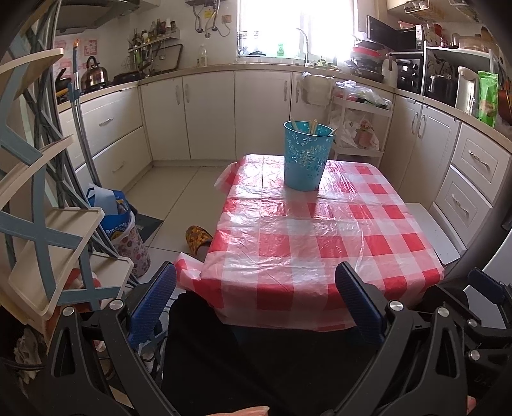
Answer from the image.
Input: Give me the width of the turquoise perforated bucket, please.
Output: 10.8 cm.
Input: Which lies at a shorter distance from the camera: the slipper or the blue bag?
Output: The blue bag.
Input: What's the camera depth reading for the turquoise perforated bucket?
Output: 43.7 cm.
